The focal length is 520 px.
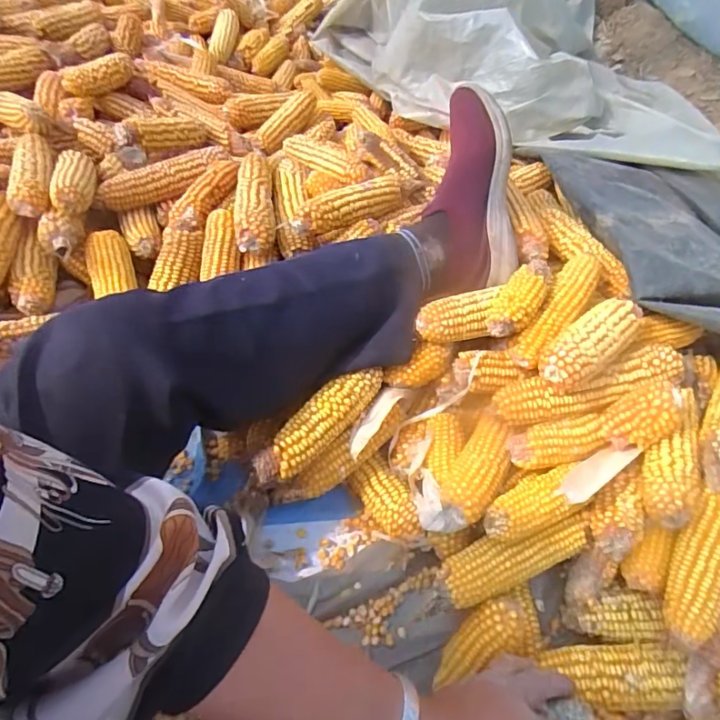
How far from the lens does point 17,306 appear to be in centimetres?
57.6

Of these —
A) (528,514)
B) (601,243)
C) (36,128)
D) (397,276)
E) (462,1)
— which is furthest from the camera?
(462,1)

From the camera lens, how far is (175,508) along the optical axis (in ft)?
0.92

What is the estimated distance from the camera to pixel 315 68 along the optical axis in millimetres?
1053

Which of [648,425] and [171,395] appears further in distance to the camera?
[648,425]

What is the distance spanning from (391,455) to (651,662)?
29.8cm

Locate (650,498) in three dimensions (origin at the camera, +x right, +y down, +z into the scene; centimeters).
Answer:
(27.0, 12.7, 47.7)

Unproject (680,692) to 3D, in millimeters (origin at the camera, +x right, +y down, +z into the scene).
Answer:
(279, 286, 459)

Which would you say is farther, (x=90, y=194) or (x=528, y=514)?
(x=90, y=194)

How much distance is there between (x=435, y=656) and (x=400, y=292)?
359 millimetres

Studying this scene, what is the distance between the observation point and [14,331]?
0.54 meters

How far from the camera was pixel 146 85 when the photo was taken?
787 millimetres

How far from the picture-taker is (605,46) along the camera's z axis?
1.24 meters

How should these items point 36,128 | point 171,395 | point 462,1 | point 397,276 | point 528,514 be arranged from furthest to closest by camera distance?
1. point 462,1
2. point 36,128
3. point 397,276
4. point 528,514
5. point 171,395

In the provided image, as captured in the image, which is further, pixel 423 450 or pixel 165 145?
pixel 165 145

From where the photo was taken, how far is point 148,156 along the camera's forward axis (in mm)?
709

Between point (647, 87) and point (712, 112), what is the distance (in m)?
0.16

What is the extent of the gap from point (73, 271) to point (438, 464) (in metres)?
0.50

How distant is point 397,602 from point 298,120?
0.73m

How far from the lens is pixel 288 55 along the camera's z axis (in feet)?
3.64

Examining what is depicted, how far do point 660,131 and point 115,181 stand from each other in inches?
34.47

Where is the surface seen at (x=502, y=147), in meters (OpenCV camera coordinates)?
(0.165, -0.246, 0.569)

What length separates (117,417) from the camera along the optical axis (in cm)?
40.7
